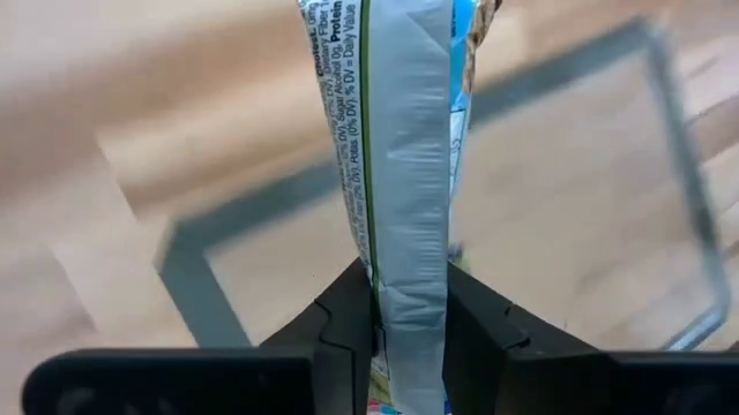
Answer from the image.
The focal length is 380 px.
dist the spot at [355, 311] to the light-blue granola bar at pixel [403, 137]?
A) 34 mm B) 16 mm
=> A
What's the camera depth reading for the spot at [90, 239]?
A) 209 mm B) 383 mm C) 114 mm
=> A
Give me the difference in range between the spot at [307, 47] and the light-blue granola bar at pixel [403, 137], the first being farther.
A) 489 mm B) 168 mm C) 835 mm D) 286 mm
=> B
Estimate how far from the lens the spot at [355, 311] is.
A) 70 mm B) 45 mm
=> A
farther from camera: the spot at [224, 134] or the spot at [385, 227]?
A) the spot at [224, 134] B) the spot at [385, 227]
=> A
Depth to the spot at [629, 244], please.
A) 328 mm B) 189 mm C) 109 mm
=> A
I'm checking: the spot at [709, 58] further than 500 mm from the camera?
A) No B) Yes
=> A
